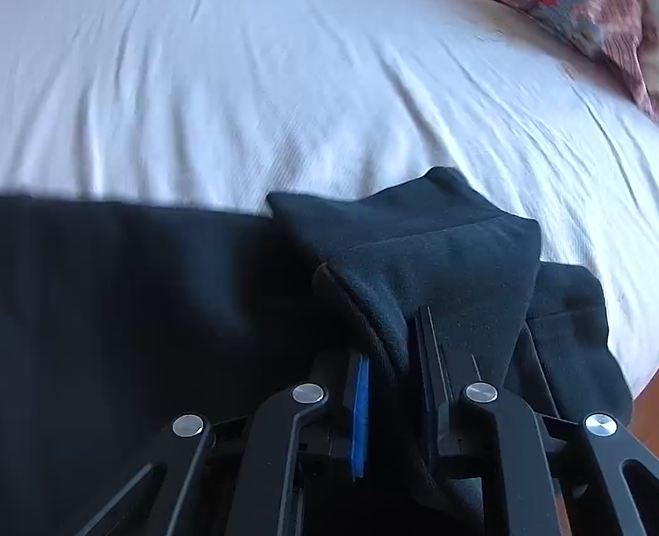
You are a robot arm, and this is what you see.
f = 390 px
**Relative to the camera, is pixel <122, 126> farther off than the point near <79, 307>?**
yes

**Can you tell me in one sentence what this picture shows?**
Black gripper jaws are at a piece of dark fabric lying on a wrinkled white sheet.

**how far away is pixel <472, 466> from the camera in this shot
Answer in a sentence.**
I'd say 0.065 metres.

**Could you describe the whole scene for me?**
A dark, folded piece of cloth lies across a wrinkled white sheet, with black gripper jaws reaching in from the bottom edge. The jaws have round silver pivots, and one has a blue strip. A patterned fabric item with pinkish and bluish tones is partly visible in the top right corner.

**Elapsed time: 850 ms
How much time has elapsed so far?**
The elapsed time is 850 ms.

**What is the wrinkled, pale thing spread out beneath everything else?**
A white sheet

